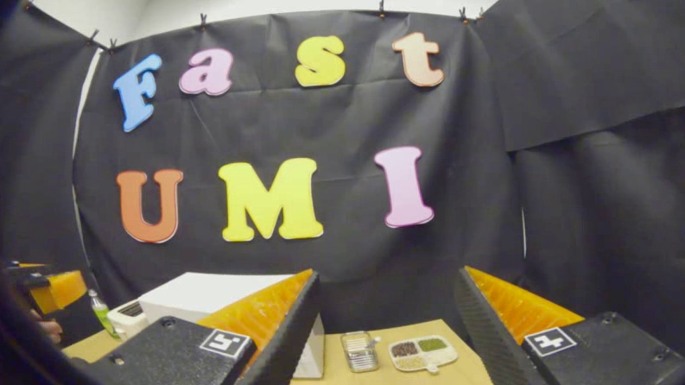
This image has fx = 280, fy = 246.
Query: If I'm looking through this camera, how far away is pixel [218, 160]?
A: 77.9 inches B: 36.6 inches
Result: B
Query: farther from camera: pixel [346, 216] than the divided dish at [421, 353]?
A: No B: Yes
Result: B
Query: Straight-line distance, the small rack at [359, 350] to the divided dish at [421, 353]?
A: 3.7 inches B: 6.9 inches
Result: B
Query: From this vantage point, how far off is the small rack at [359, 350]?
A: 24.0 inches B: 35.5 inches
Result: A
